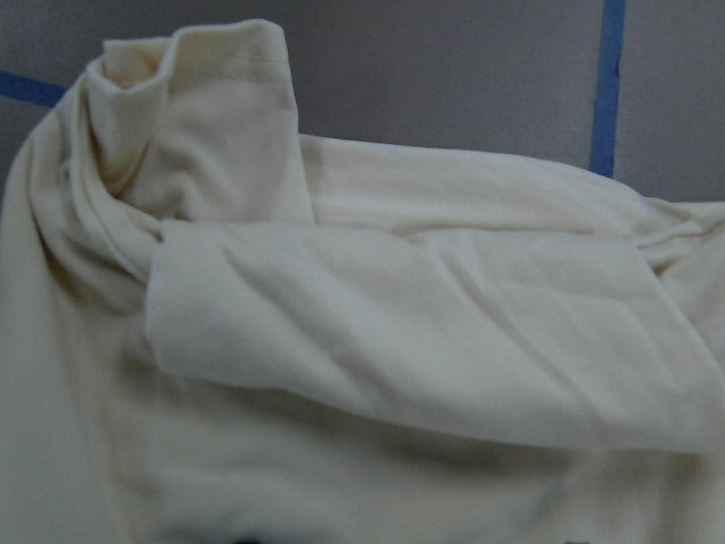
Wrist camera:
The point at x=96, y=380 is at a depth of 159 mm.
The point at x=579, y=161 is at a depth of 215 mm.
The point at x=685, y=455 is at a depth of 169 mm.
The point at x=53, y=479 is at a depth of 146 mm.
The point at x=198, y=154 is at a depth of 175 mm.
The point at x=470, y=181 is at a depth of 188 mm.
